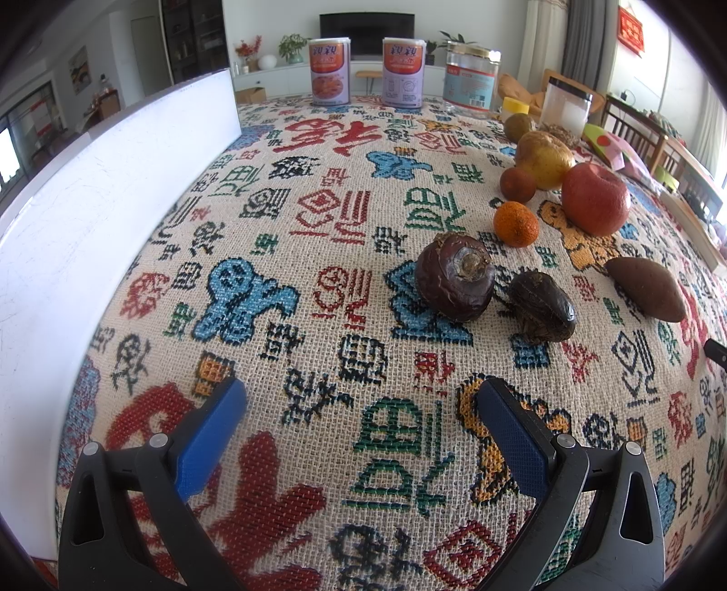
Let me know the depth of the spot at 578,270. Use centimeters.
~16 centimeters
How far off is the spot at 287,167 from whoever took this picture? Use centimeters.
~23 centimeters
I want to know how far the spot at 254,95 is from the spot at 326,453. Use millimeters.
~2836 millimeters
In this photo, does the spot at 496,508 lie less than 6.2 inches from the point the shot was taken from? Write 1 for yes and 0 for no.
1
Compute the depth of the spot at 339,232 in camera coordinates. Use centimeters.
~17 centimeters
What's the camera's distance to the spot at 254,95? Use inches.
~76 inches
